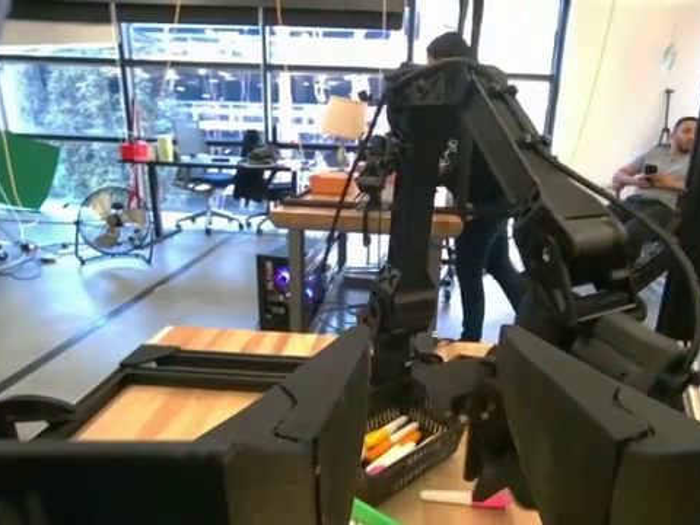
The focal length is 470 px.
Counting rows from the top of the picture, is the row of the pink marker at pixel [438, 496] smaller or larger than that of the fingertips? larger
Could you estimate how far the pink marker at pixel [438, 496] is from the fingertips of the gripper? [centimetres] 42.0
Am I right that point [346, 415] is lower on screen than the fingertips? yes
